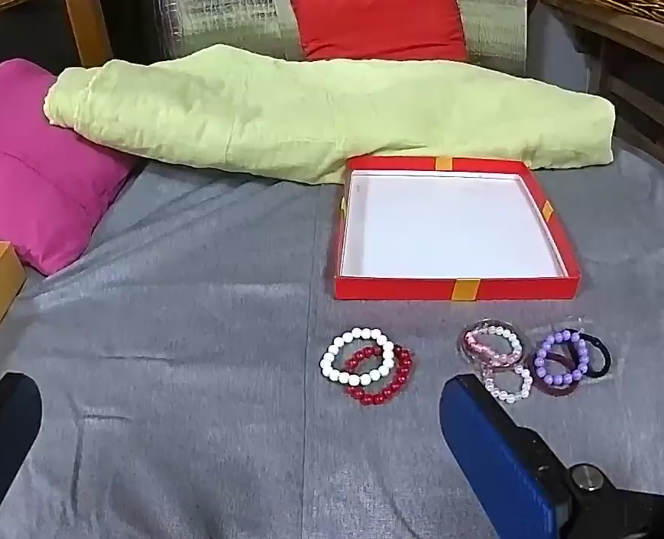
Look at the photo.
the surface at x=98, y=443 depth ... 0.353m.
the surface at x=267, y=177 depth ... 0.670m.
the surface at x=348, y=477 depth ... 0.334m.
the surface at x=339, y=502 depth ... 0.320m.
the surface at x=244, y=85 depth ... 0.752m.
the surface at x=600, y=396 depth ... 0.363m.
